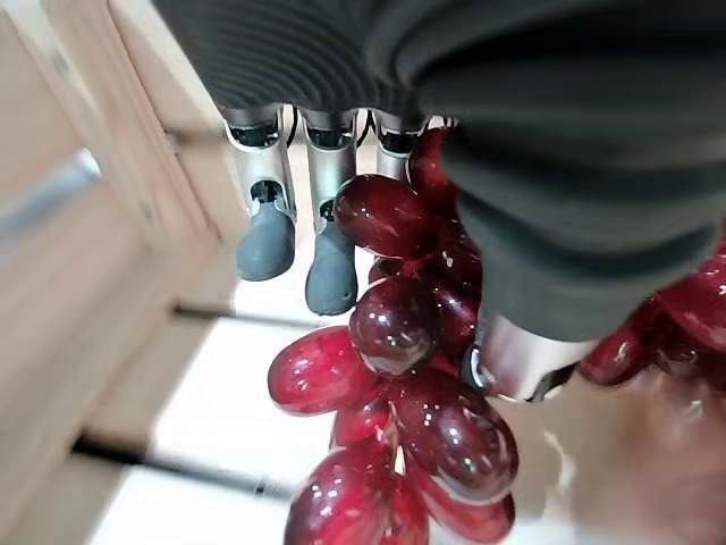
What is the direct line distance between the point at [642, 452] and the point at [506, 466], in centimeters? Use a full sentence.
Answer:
The distance separating the point at [642, 452] and the point at [506, 466] is roughly 7.6 cm.
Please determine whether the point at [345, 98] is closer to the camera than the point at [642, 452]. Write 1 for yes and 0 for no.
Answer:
1
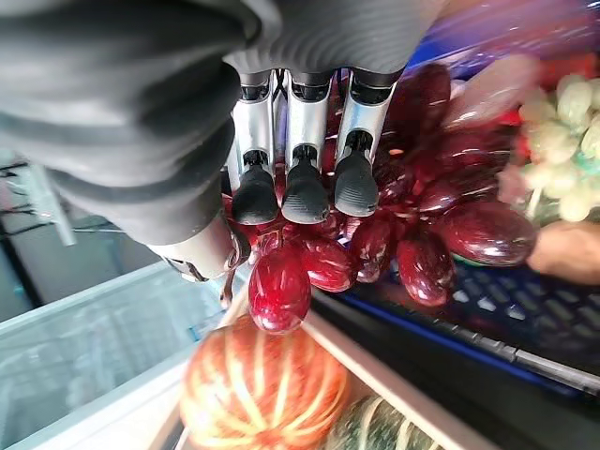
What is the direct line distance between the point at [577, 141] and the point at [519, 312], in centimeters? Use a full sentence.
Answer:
The distance separating the point at [577, 141] and the point at [519, 312] is roughly 18.8 cm.
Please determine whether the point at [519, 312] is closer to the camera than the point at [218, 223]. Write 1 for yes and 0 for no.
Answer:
0
